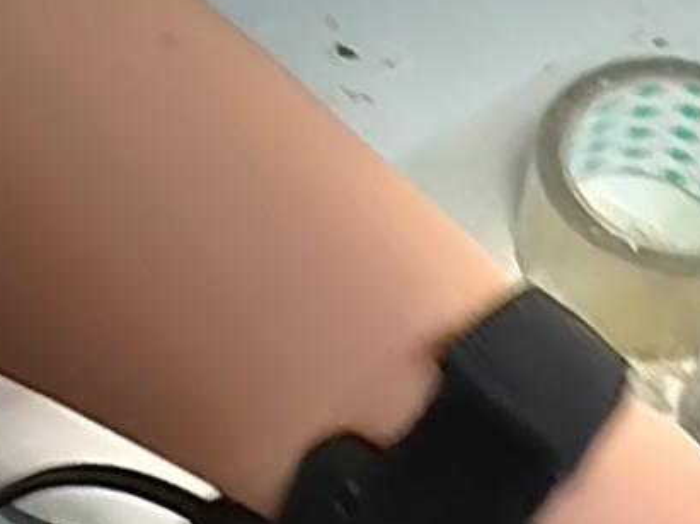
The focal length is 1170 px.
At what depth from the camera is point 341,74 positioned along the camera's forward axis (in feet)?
1.683

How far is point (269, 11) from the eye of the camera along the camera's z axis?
0.536m

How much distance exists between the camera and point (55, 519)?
388mm

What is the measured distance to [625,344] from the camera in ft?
1.440

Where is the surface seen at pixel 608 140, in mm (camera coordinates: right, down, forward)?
(103, -49, 459)

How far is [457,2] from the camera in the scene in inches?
21.27

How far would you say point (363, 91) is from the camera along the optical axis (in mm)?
509

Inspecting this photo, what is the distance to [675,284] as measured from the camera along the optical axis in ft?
1.405

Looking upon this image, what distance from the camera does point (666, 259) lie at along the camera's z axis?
39.6 cm

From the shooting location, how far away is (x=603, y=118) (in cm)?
44.7
